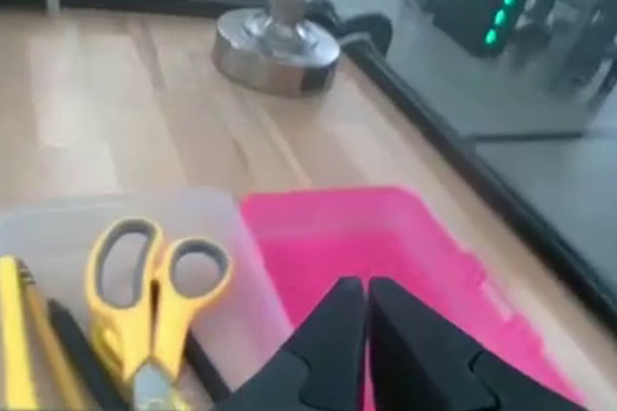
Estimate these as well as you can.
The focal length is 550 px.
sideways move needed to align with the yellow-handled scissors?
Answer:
left: 9.3 centimeters
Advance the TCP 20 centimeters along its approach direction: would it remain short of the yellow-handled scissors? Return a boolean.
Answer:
false
